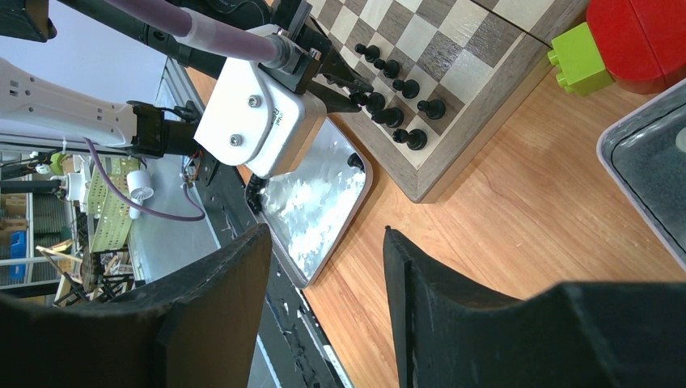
> Order the green block and the board at 472,56 by distance to the camera: which is closest?
the green block
> If you measured the green block with a tape, what would you get along its longest side, in centimetres? Roughly is fine.
4 cm
